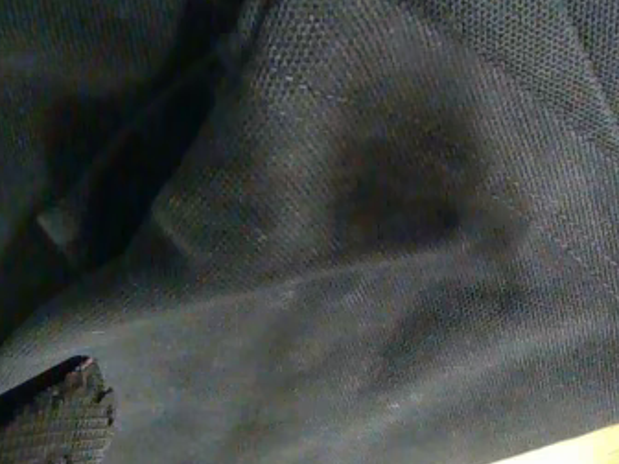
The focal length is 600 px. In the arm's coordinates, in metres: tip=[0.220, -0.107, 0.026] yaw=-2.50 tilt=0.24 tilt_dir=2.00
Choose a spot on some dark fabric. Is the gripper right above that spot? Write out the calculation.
Dark fabric: at (299, 37)
Spot straight below the gripper: (389, 261)
Error right in the picture ≈ -0.014 m
Error up in the picture ≈ 0.047 m
Picture right, in the arm's axes = (cos(yaw), sin(yaw)) = (cos(-2.50), sin(-2.50)) = (-0.801, -0.598)
Picture up, in the arm's axes = (-sin(yaw), cos(yaw)) = (0.598, -0.801)
Move = error right × picture right + error up × picture up = -0.014 × (-0.801, -0.598) + 0.047 × (0.598, -0.801) = (0.039, -0.029) m
Goal = tip + move = (0.220, -0.107) + (0.039, -0.029) = (0.259, -0.136) m
Distance to move = √(0.039² + (-0.029)²) = 0.049 m
Lined up (within 0.02 m)? 0.049 ≥ 0.02, so no
